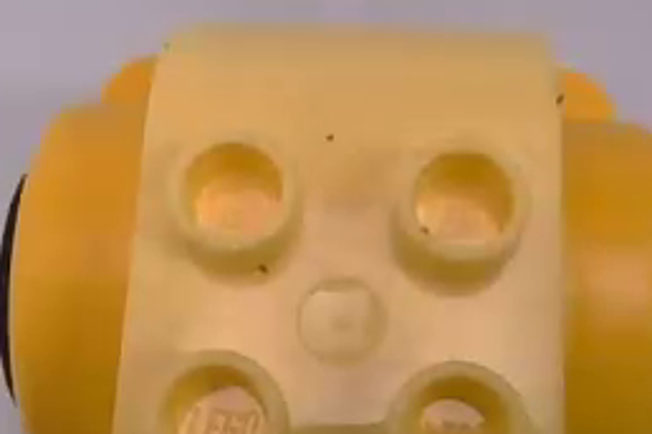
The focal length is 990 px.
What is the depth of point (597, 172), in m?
0.081
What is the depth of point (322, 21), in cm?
11.9
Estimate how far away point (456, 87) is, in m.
0.076
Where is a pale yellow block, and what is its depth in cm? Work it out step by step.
Location: (339, 324)
Edge pixels: (132, 274), (561, 299)
Size in the image = sqrt((561 - 132)^2 + (299 - 274)^2) = 430 px
Physical size: about 3.1 cm
Distance = focal length * physical size / size in the image = 990 * 3.1 / 430 = 7.1 cm
